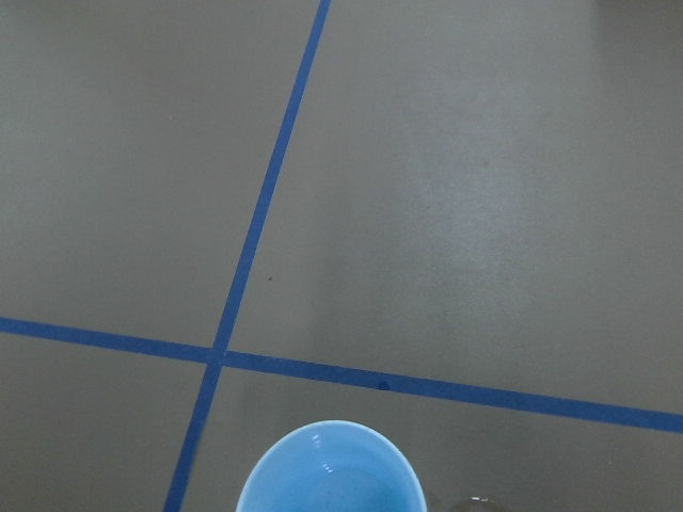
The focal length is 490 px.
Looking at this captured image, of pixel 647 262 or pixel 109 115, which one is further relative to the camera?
pixel 109 115

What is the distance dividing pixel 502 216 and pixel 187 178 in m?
0.225

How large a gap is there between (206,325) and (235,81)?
0.687 ft

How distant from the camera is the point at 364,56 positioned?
0.403 m

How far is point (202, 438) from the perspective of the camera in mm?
278

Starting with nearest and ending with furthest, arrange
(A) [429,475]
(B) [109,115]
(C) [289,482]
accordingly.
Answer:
1. (C) [289,482]
2. (A) [429,475]
3. (B) [109,115]

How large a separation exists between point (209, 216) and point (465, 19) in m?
0.268

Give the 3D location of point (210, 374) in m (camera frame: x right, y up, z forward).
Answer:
(-0.078, -0.072, 0.295)

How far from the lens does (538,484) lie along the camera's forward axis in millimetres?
252

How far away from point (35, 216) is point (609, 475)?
1.324 ft

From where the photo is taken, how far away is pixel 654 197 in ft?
1.048

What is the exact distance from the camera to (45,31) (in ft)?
1.499

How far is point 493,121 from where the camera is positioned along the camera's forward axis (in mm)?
360

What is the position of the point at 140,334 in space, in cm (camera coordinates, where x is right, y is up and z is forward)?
(-12.7, -5.1, 31.0)

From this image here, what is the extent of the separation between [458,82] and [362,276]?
0.179 meters

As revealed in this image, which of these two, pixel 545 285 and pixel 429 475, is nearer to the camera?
pixel 429 475

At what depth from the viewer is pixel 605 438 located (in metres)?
0.258

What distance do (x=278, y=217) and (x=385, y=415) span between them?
0.491 feet

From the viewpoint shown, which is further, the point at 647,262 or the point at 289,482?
the point at 647,262

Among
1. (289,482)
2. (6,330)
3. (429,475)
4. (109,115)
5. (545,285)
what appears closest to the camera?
(289,482)

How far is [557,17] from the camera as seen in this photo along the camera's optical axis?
40.3 centimetres

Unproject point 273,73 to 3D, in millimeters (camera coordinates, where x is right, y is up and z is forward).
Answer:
(-56, 149, 404)

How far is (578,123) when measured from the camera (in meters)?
0.352
